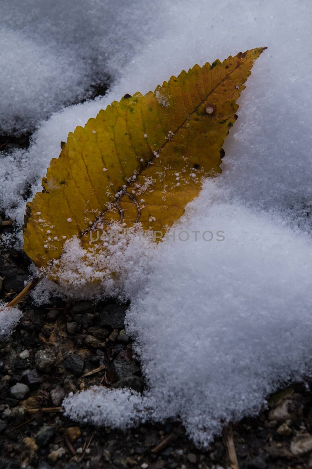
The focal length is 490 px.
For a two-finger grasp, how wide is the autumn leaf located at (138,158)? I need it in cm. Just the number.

3.8

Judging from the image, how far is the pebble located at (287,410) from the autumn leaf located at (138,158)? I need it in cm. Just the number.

8.0

